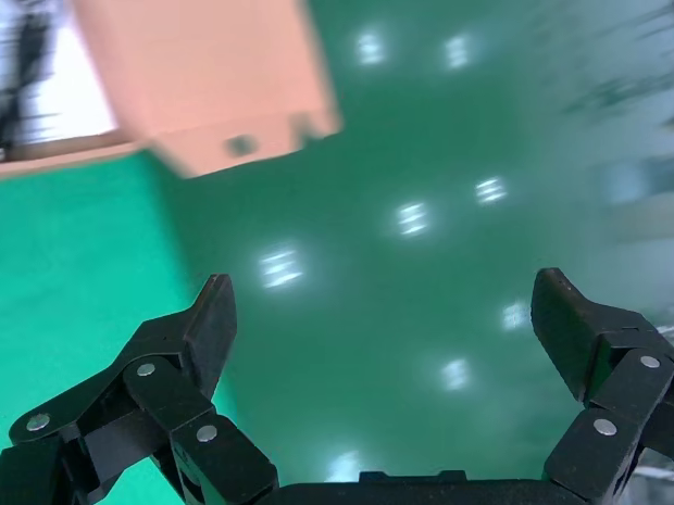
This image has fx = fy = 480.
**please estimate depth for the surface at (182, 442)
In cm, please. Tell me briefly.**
The z-distance from the camera to the surface at (182, 442) is 8.0 centimeters.

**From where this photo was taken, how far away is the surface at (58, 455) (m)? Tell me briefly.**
The camera sees the surface at (58, 455) at a depth of 0.081 meters.

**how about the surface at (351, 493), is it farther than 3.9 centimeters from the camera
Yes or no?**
yes

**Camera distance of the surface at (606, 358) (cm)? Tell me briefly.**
From the viewpoint of this photo, the surface at (606, 358) is 10.5 centimeters away.

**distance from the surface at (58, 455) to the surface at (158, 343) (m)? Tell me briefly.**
Measured in 3D, the distance from the surface at (58, 455) to the surface at (158, 343) is 0.033 meters.

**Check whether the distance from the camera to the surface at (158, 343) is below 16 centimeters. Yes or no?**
yes

